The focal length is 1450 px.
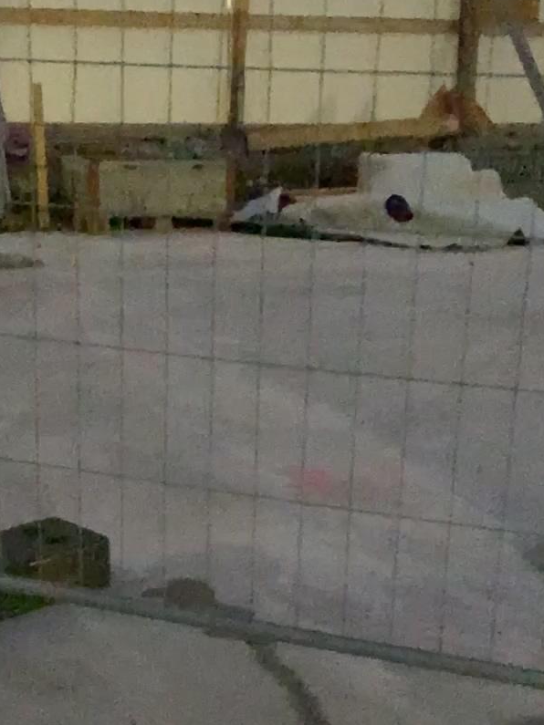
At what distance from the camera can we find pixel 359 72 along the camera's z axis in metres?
2.85

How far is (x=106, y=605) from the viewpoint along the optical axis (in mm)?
3565

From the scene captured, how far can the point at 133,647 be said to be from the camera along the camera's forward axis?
3.39 metres

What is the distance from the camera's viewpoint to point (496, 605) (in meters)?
3.50

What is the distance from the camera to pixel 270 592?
3330 mm
